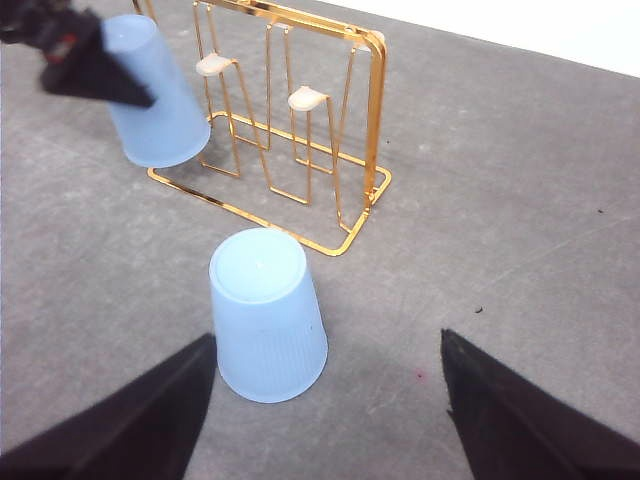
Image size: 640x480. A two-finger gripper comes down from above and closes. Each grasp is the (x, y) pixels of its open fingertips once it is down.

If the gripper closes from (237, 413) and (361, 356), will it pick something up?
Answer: No

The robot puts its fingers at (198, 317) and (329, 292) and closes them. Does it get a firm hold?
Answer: Yes

